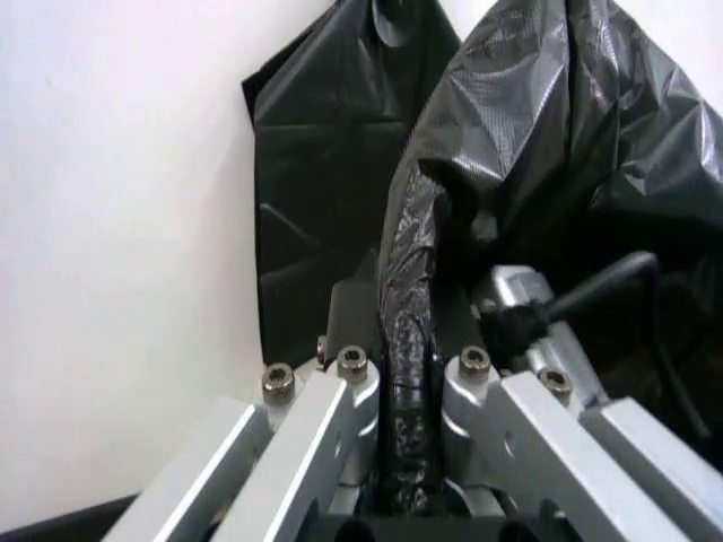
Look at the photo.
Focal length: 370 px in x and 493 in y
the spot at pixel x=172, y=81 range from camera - 35.7cm
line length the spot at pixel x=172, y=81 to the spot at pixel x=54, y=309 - 22.3cm
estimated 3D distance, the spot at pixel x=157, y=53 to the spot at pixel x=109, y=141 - 8.1cm
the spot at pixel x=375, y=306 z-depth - 10.8cm
